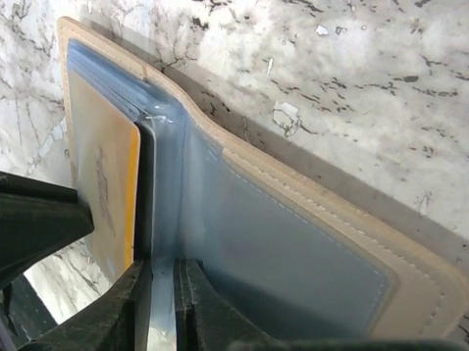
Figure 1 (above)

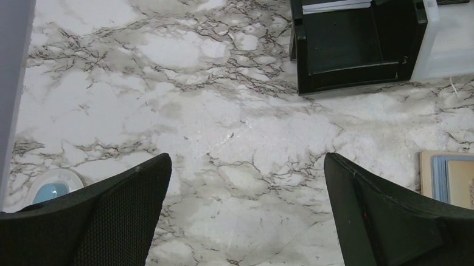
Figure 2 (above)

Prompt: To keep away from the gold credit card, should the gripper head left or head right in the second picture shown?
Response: Left.

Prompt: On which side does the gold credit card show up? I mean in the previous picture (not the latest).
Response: Left.

